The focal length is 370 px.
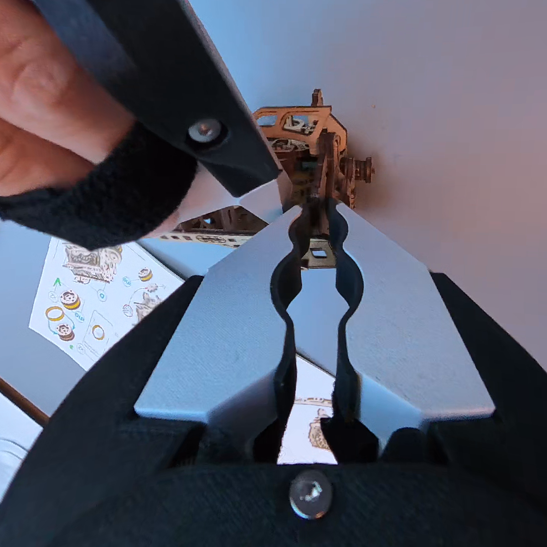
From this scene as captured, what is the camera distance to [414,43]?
16.3cm

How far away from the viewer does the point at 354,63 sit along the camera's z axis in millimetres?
177

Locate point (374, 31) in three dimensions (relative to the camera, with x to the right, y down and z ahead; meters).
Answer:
(0.052, -0.122, 0.168)

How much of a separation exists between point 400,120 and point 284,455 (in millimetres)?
255

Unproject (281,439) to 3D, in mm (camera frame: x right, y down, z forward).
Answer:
(10, 121, 291)

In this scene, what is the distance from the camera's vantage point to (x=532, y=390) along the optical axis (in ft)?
0.208

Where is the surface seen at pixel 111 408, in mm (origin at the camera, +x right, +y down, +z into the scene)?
(-27, 23, 73)

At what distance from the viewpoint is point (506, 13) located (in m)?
0.143

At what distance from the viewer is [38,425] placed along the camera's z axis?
40.9 cm

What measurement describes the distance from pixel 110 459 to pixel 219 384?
19 millimetres

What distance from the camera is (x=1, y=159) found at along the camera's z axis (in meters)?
0.070

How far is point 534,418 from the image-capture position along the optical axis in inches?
2.35

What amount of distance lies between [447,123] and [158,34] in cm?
16.6

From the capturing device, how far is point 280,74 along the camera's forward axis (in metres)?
0.195

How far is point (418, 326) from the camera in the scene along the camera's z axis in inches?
3.07
